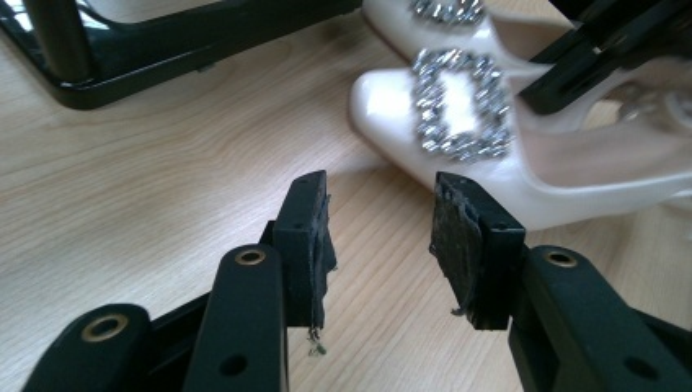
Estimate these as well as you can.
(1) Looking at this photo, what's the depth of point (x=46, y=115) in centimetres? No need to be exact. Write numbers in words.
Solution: Fifteen centimetres.
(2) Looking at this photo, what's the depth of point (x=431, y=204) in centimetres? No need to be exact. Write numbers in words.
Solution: Twenty-one centimetres.
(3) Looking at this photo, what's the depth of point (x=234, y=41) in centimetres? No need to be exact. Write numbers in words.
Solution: Twenty centimetres.
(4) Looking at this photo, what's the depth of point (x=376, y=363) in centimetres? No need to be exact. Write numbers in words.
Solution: Sixteen centimetres.
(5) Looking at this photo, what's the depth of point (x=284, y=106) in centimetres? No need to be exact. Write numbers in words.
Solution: Twenty-one centimetres.
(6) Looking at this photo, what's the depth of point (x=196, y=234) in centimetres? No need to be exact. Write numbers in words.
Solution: Fifteen centimetres.
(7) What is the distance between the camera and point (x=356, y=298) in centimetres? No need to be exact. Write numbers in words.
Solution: Seventeen centimetres.
